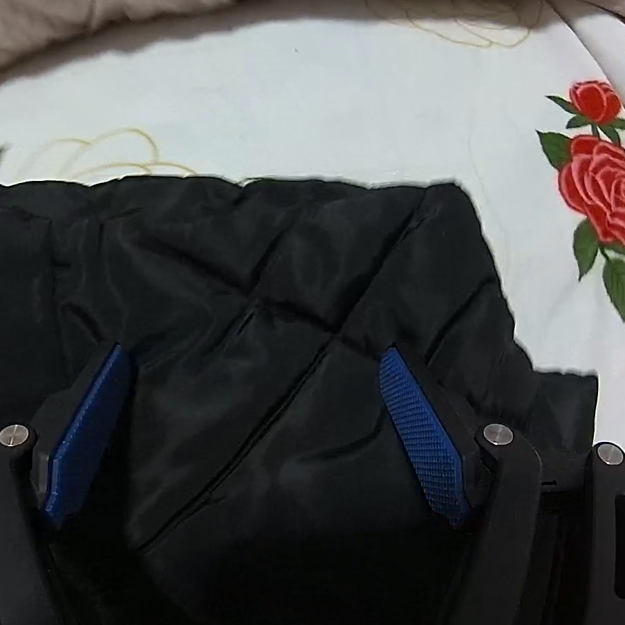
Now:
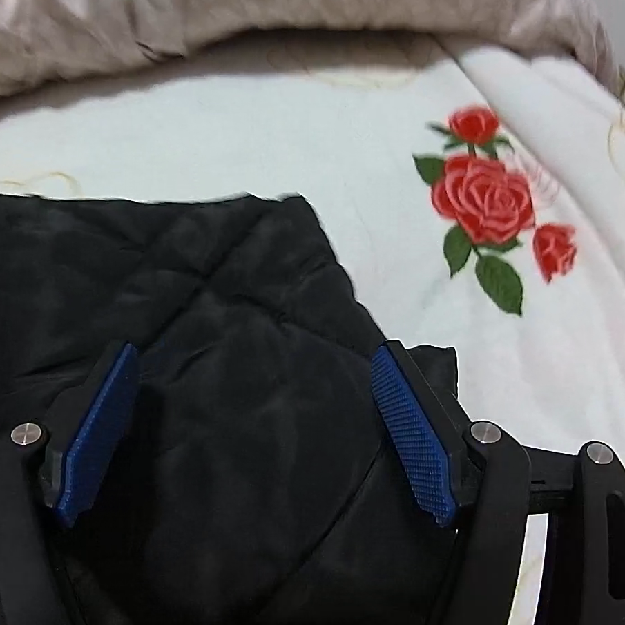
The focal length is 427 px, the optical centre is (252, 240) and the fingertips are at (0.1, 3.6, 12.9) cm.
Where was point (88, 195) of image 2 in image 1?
[170, 159]
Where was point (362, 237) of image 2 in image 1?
[492, 226]
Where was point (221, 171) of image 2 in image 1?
[326, 136]
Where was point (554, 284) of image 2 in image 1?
out of view
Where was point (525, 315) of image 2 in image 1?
out of view
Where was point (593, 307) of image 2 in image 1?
out of view
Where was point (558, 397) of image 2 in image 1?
out of view
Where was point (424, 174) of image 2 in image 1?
[550, 155]
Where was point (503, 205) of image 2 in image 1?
out of view
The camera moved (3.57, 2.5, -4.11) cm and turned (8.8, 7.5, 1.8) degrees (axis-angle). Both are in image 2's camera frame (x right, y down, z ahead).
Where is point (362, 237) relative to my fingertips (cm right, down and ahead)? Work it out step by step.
In image 1: (492, 226)
Lens distortion: too large to triangulate
Depth ≈ 27.7 cm
Right of the camera ≈ 7.3 cm
Down from the camera ≈ -0.2 cm
Offset = (right, down, depth) − fingertips = (7.3, -0.2, 27.7) − (0.1, 3.6, 12.9) = (7.2, -3.8, 14.8) cm
Between the fingers? no
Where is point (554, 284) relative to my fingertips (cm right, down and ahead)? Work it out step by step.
In image 1: out of view, so can't triangulate
Depth ≈ 23.1 cm
Right of the camera ≈ 20.2 cm
Down from the camera ≈ 3.0 cm
Offset = (right, down, depth) − fingertips = (20.2, 3.0, 23.1) − (0.1, 3.6, 12.9) = (20.1, -0.6, 10.2) cm
Between the fingers? no
